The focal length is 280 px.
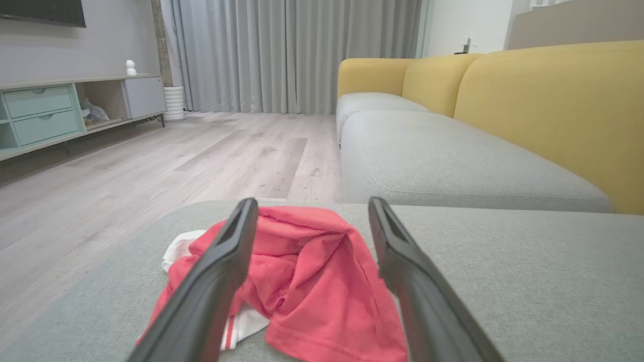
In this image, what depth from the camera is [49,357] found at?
0.201m

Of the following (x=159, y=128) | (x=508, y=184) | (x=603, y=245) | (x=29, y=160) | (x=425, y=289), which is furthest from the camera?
(x=159, y=128)

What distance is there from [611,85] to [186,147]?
2.212m

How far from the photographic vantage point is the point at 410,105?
6.214 ft

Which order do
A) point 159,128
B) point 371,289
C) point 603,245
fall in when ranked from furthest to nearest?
1. point 159,128
2. point 603,245
3. point 371,289

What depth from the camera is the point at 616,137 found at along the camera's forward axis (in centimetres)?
64.8

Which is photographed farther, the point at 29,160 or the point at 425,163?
the point at 29,160

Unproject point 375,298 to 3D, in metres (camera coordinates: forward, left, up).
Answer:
(0.201, -0.039, -0.085)

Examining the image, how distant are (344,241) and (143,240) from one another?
277mm

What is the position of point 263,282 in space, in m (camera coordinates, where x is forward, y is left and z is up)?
(0.211, 0.045, -0.078)

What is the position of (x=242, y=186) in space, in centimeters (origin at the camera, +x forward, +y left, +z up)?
(141.8, 40.8, -2.7)

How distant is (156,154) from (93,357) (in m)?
1.959

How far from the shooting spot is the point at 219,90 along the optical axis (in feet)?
11.631

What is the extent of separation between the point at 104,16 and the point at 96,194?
6.295ft

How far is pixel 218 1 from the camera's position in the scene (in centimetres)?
318.5

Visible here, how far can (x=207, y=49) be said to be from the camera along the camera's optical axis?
337.0 cm

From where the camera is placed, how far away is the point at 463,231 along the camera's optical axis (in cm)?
36.6

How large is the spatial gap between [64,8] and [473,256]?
9.187 feet

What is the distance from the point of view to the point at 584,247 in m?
0.328

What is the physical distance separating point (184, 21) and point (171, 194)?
9.559 feet

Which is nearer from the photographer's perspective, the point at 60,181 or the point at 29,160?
the point at 60,181

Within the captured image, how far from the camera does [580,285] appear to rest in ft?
0.876

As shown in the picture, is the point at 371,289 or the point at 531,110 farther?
the point at 531,110
